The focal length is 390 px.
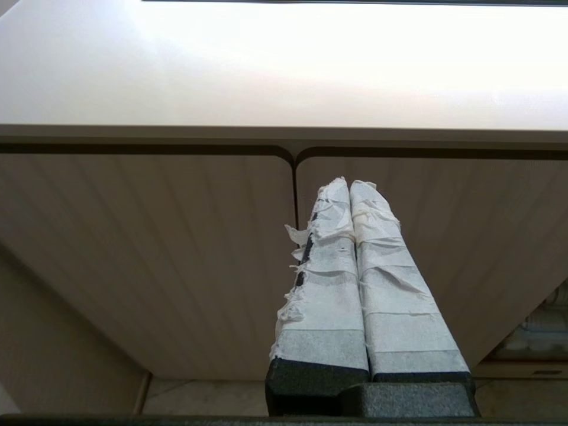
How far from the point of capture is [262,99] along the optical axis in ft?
1.242

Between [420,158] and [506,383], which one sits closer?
[420,158]

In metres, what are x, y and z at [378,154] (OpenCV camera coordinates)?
(0.093, -0.057, 0.371)

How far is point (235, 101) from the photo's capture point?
379mm

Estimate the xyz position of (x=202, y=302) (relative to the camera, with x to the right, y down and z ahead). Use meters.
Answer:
(-0.135, 0.150, 0.650)

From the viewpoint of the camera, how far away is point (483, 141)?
1.133 ft

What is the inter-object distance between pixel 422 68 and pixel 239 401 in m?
0.945

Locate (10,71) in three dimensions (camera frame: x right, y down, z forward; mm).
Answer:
(-293, -152, 437)

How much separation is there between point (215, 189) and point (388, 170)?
0.602 ft

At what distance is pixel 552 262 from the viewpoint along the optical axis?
1.613ft

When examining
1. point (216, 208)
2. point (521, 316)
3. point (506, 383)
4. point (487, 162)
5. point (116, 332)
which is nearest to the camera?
point (487, 162)

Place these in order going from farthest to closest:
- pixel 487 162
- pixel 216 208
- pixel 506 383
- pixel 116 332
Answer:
pixel 506 383, pixel 116 332, pixel 216 208, pixel 487 162

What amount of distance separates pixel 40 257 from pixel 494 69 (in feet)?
2.095

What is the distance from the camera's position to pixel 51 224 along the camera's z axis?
49.9 centimetres

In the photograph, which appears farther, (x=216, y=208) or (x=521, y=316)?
(x=521, y=316)

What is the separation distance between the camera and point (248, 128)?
356mm

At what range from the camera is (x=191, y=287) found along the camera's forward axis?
609 mm

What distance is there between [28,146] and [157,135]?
143 millimetres

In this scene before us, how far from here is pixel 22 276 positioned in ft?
2.076

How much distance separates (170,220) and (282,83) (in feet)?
0.687

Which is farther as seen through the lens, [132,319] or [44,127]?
[132,319]

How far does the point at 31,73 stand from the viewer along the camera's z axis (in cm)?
43.3

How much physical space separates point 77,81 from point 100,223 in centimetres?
16.7
